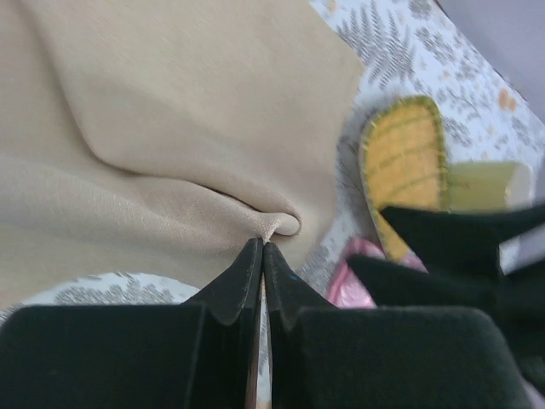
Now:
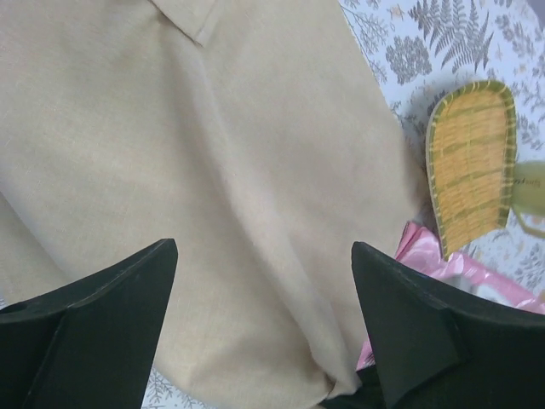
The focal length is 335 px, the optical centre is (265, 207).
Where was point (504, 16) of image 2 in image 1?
[423, 29]
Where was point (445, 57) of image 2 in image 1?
[372, 76]
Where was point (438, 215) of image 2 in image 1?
[378, 229]
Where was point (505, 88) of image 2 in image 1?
[430, 100]
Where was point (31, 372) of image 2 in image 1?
on the gripper
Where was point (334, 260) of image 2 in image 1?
hidden
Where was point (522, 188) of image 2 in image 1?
[456, 190]
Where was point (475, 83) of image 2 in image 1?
[401, 100]
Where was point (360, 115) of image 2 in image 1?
[293, 146]
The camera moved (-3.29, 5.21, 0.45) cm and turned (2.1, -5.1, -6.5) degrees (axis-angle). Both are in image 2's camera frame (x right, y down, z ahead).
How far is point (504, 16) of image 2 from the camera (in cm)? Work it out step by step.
Same point in image 1: (423, 29)
Lens distortion: small
Corrected for the turn = (423, 29) rotated by (-2.1, 5.1, 6.5) degrees = (477, 57)
Shift in y = 57 - 16 = 41 px
Pixels from centre = 57 - 207 = -150 px
Depth = (focal length * move down - pixels from centre * move ahead) / shift = (335 * 5.21 - (-150) * 0.45) / 41 = (1745.35 - (-67.5)) / 41 = 1812.85 / 41 = 44.2 cm
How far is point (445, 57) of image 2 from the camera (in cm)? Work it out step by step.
Same point in image 1: (372, 76)
Lens distortion: small
Corrected for the turn = (372, 76) rotated by (-2.1, 5.1, 6.5) degrees = (418, 101)
Shift in y = 101 - 57 = 44 px
Pixels from centre = 101 - 207 = -106 px
Depth = (focal length * move down - pixels from centre * move ahead) / shift = (335 * 5.21 - (-106) * 0.45) / 44 = (1745.35 - (-47.7)) / 44 = 1793.05 / 44 = 40.8 cm
